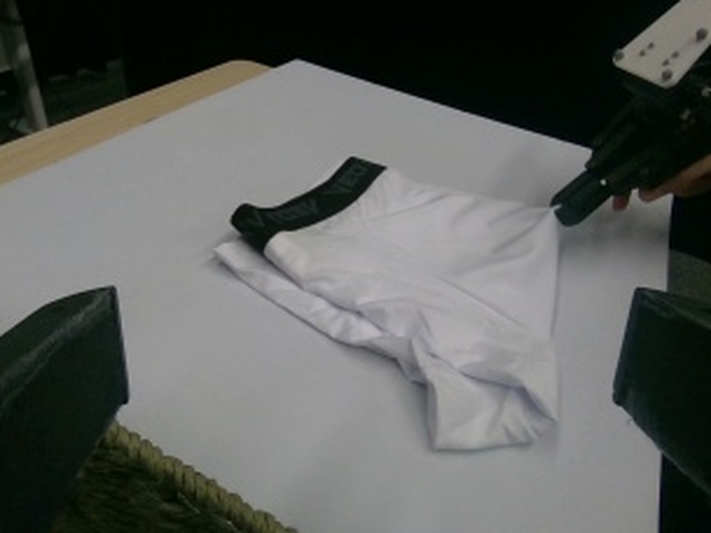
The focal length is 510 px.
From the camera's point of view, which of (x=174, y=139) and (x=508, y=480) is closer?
(x=508, y=480)

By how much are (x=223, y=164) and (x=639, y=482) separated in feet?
1.32

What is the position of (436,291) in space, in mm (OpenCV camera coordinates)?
(58, 18, 375)

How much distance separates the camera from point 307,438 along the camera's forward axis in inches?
10.62

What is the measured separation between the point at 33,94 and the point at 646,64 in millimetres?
1847

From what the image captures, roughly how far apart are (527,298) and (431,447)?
158 mm

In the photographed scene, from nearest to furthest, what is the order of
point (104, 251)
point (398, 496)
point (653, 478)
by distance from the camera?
1. point (398, 496)
2. point (653, 478)
3. point (104, 251)

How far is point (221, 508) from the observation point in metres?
0.12

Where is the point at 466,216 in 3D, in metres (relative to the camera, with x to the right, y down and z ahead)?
(0.098, -0.045, 0.459)

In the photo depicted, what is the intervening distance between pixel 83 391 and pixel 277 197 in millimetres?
380

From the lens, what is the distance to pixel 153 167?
0.45 meters

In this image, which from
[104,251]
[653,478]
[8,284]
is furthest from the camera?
[104,251]

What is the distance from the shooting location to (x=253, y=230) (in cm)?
37.1

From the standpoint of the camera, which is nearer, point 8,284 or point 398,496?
point 398,496

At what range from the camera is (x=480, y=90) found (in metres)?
1.11

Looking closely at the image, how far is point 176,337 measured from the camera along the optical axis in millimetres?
306

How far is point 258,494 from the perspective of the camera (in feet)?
0.79

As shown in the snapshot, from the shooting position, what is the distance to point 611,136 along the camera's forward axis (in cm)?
43.2

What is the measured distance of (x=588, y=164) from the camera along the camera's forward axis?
435mm

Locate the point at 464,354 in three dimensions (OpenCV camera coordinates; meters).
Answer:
(0.070, 0.057, 0.332)

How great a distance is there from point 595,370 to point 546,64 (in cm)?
86.4

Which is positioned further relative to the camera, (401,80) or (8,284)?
(401,80)

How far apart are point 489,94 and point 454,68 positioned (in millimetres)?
94
